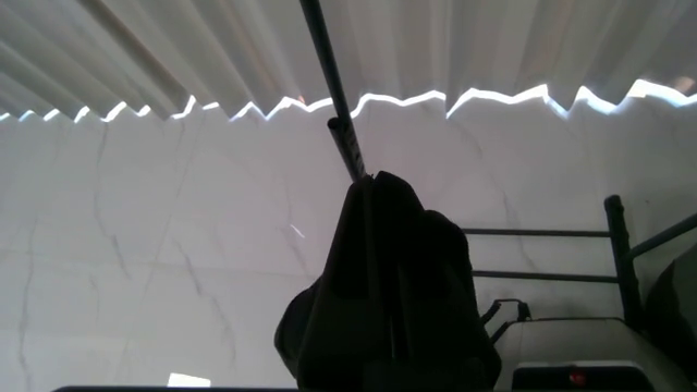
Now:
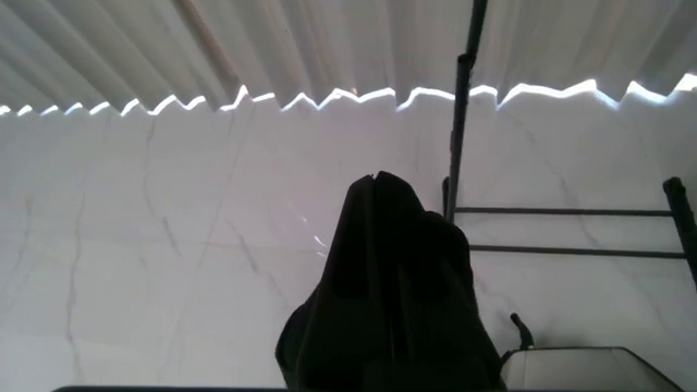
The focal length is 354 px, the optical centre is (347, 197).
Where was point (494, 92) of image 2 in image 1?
[444, 98]
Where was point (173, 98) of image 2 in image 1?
[124, 105]
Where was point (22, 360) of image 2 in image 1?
out of view
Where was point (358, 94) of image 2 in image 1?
[306, 103]
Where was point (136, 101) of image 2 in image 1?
[87, 109]
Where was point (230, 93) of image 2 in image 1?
[177, 102]
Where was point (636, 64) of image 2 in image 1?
[583, 71]
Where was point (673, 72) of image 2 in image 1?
[624, 78]
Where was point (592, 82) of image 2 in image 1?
[544, 87]
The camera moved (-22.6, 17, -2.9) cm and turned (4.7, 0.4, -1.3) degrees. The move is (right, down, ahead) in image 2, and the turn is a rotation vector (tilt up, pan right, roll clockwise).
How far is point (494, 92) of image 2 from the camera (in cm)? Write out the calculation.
In image 1: (444, 98)
Lens distortion: small
Without the rotation = (444, 98) rotated by (-4.7, -0.4, 1.3) degrees = (441, 131)
Disparity in x = 441 − 494 = -53 px
Pixels from centre = 441 − 347 = 94 px
Depth = (focal length × move right − pixels from centre × move ahead) ÷ disparity = (354 × (-22.6) − 94 × (-2.9)) ÷ (-53) = (-8000.4 − (-272.6)) ÷ (-53) = -7727.8 ÷ (-53) = 145.8 cm
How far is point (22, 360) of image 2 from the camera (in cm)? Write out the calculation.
In image 1: out of view, so can't triangulate
Estimated depth ≈ 122.4 cm
